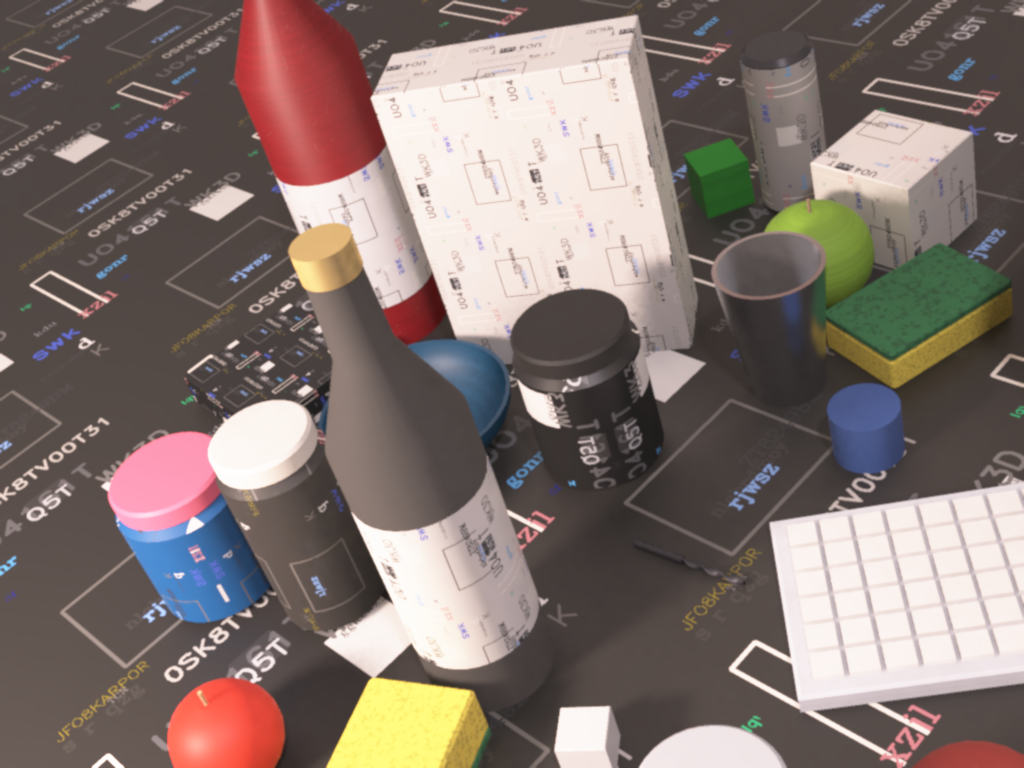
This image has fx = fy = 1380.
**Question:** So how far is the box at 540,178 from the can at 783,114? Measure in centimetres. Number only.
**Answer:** 21.9

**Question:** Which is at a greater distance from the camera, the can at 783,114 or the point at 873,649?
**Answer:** can at 783,114

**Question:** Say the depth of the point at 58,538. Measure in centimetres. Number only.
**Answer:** 99.8

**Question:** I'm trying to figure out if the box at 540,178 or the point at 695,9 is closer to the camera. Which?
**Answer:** box at 540,178

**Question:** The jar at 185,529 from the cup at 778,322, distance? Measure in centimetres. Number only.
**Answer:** 38.5

